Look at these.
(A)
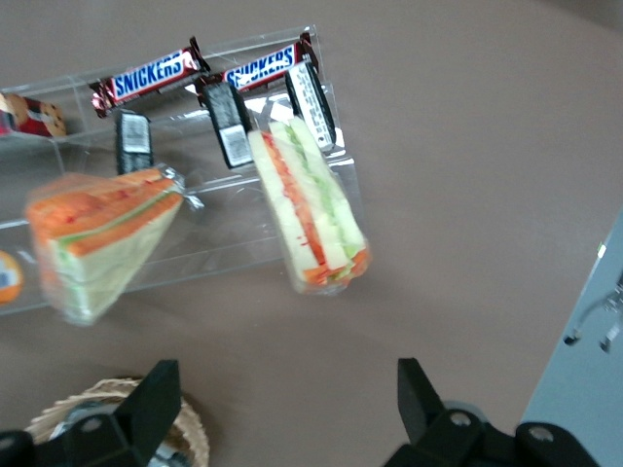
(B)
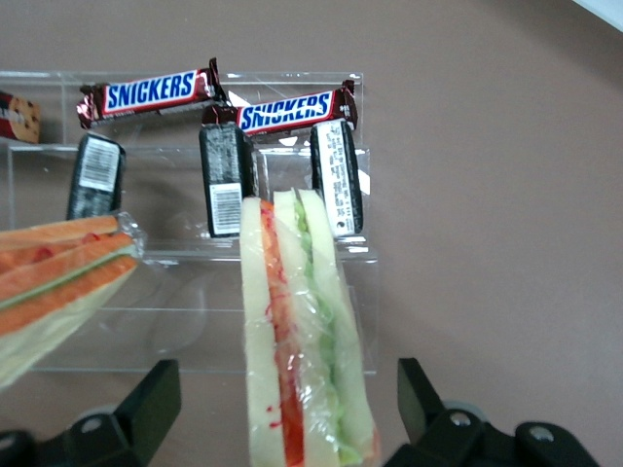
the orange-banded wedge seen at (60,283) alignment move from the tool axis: Left 0.121 meters, up 0.023 meters.
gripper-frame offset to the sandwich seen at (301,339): Right 0.003 meters, up 0.006 meters, forward 0.009 meters.
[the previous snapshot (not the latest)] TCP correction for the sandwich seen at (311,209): Right 0.007 meters, up 0.057 meters.
